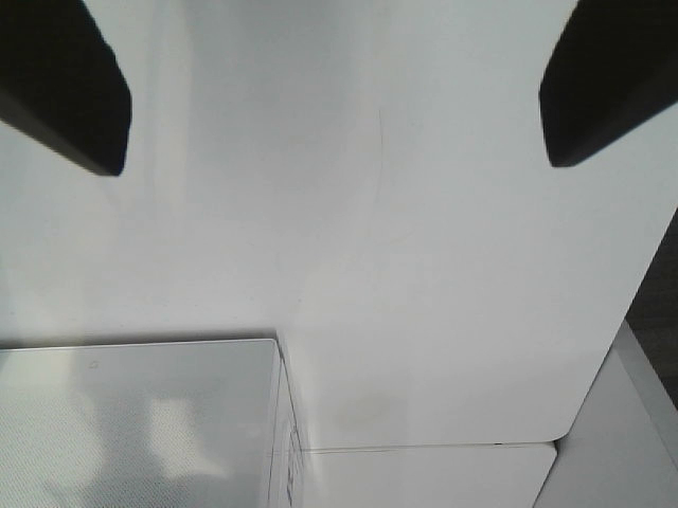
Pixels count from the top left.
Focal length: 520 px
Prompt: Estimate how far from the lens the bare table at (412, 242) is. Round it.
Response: 45 cm

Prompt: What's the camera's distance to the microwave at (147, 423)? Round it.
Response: 46 cm

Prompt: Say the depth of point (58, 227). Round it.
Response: 43 cm

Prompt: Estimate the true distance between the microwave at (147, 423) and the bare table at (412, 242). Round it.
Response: 28 cm

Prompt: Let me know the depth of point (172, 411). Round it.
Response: 47 cm

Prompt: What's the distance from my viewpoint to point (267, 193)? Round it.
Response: 42 cm

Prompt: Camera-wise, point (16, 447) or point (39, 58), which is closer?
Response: point (39, 58)

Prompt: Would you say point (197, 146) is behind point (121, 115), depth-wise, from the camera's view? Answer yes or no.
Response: yes

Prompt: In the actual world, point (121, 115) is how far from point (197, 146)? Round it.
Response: 28 cm

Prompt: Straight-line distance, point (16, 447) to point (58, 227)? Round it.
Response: 19 cm

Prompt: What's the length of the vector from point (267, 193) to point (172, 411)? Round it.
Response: 21 cm

